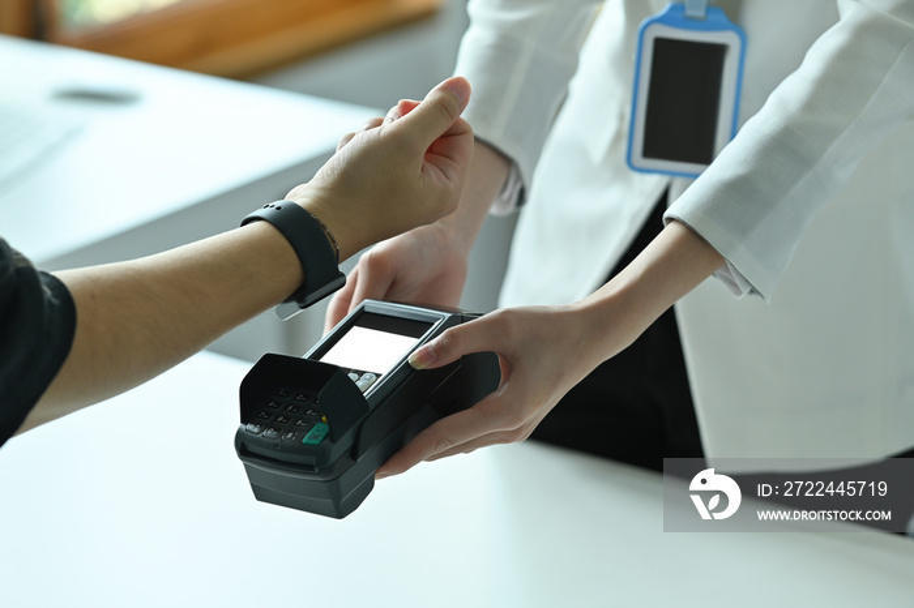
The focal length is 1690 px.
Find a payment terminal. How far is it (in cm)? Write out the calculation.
Pixel: (350, 405)
Edges: (248, 472), (475, 316)
Apparent size = √((475 − 248)² + (472 − 316)²) = 275 px
True size ≈ 15.8 cm
Depth = focal length × true size / apparent size = 1690 × 15.8 / 275 = 97.1 cm
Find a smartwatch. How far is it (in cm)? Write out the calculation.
Pixel: (306, 252)
Edges: (283, 201), (321, 299)
Apparent size = √((321 − 283)² + (299 − 201)²) = 105 px
True size ≈ 6.3 cm
Depth = focal length × true size / apparent size = 1690 × 6.3 / 105 = 101.4 cm
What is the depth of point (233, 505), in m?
1.130
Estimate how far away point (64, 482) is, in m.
1.155
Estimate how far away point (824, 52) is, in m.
1.098
